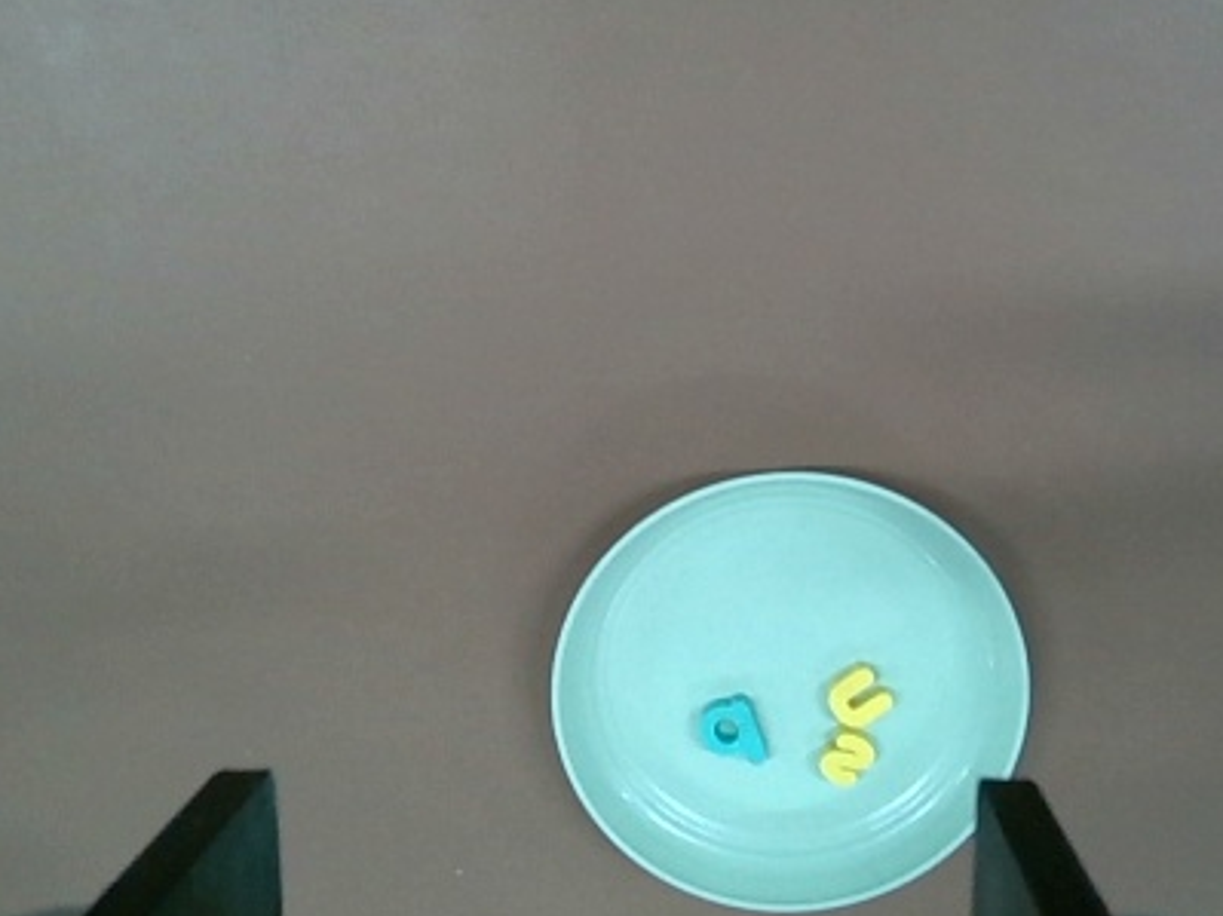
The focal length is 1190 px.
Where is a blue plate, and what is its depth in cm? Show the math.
Pixel: (764, 583)
Edges: (627, 853), (952, 529)
Apparent size = √((952 − 627)² + (853 − 529)²) = 459 px
True size ≈ 19.9 cm
Depth = focal length × true size / apparent size = 1190 × 19.9 / 459 = 51.6 cm
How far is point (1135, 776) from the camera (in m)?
0.524
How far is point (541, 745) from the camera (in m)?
0.523
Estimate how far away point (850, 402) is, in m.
0.490
